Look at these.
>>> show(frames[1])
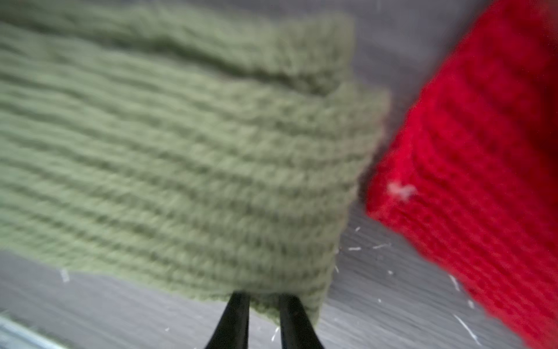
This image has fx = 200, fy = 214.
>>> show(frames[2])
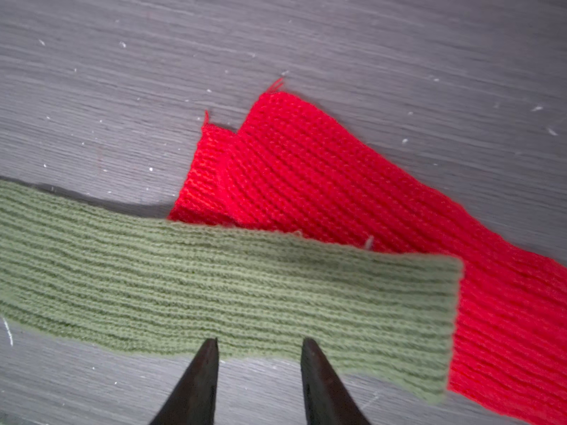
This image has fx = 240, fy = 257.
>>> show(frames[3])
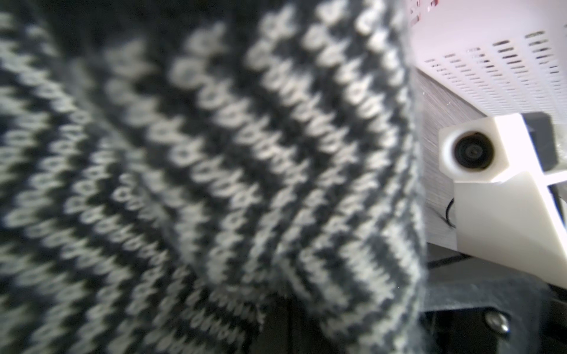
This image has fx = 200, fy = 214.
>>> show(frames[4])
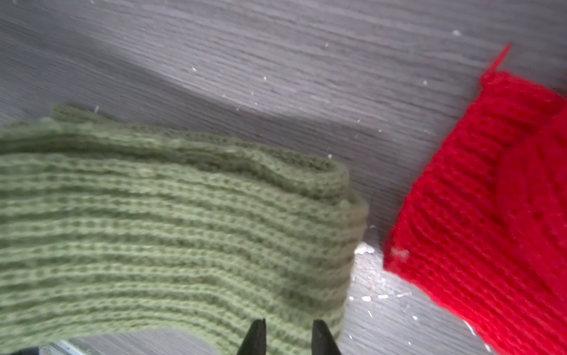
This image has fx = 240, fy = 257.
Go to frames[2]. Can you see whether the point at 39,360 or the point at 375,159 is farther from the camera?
The point at 39,360

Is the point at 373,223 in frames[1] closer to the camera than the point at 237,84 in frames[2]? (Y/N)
Y

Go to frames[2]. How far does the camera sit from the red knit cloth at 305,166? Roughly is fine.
Roughly 16 centimeters

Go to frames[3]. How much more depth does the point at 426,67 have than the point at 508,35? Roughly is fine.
Roughly 5 centimeters

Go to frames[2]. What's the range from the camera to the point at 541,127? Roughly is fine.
Roughly 17 centimeters

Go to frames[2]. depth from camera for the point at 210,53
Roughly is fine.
Roughly 16 centimeters

